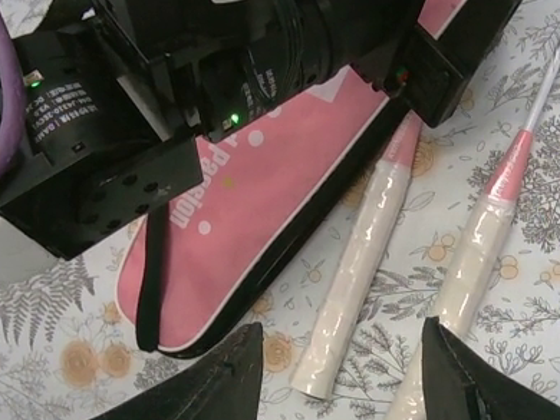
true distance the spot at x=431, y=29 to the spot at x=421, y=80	0.063 meters
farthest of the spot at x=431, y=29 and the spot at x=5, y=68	The spot at x=431, y=29
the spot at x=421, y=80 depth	0.316 meters
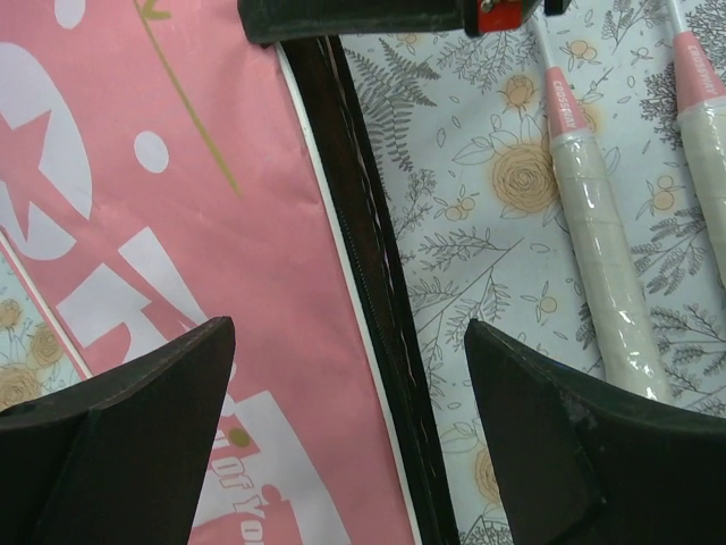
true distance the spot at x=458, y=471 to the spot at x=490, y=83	0.236 meters
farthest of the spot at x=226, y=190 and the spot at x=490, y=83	The spot at x=490, y=83
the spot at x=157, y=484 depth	0.093 meters
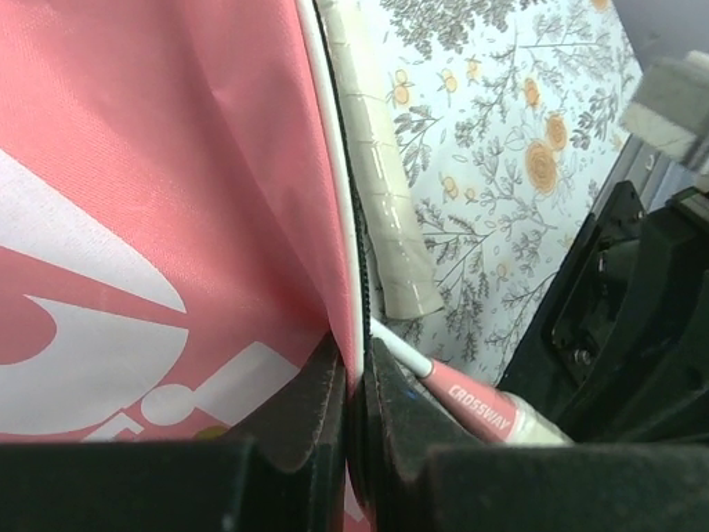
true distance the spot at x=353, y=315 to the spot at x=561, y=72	0.393 meters
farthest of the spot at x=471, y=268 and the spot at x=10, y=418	The spot at x=471, y=268
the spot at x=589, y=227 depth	0.435 meters
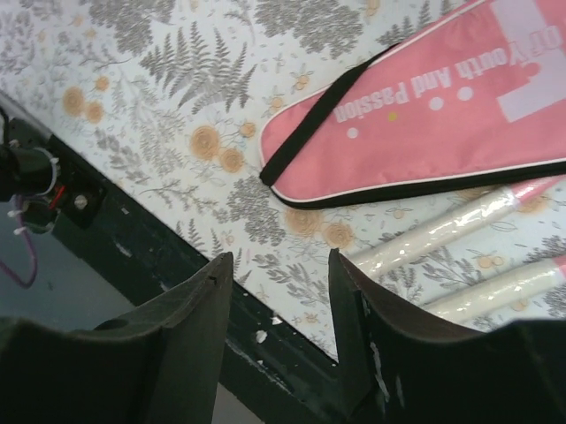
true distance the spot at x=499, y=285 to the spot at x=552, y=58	0.192 meters
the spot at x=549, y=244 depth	0.303 meters
